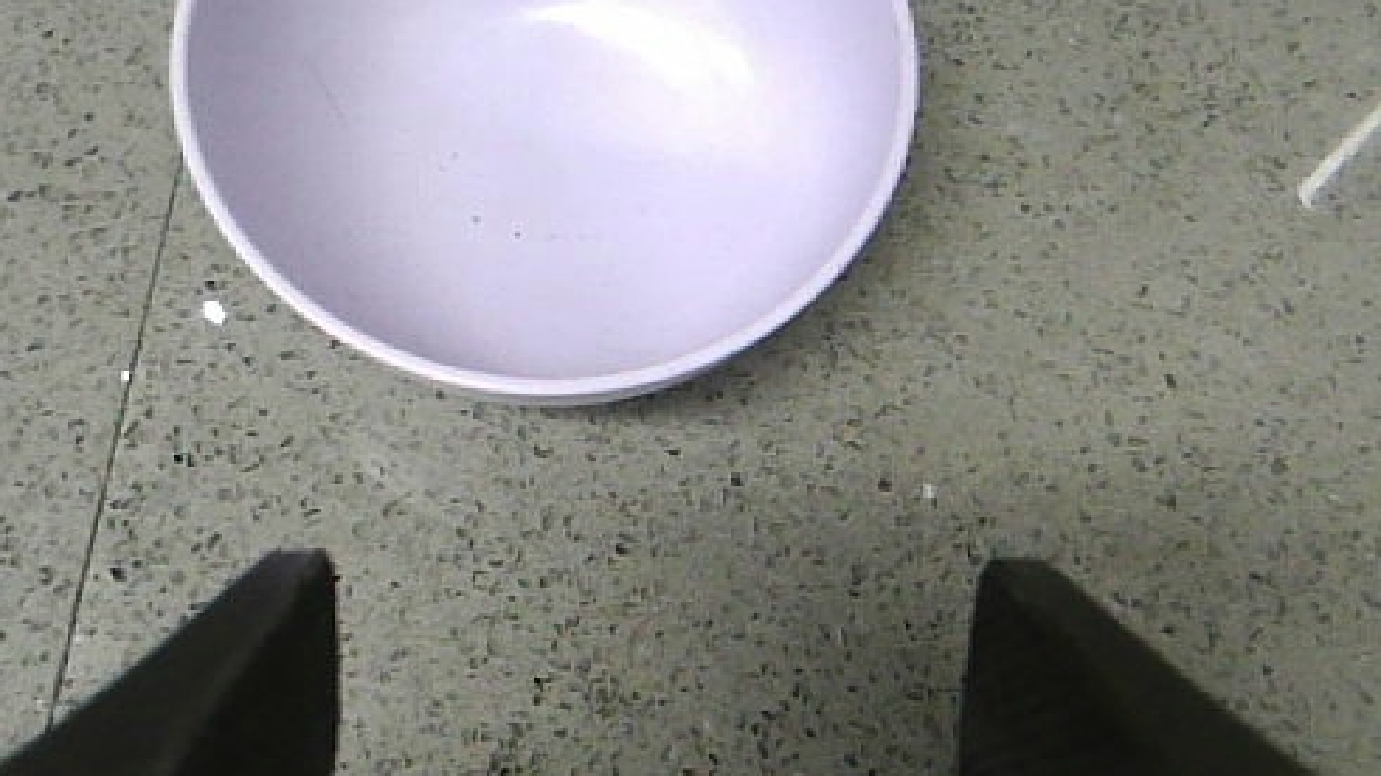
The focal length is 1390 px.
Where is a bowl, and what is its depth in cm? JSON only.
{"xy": [547, 66], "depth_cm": 30.1}
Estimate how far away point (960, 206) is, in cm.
31.0
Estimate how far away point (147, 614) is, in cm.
26.5
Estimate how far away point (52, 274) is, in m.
0.29
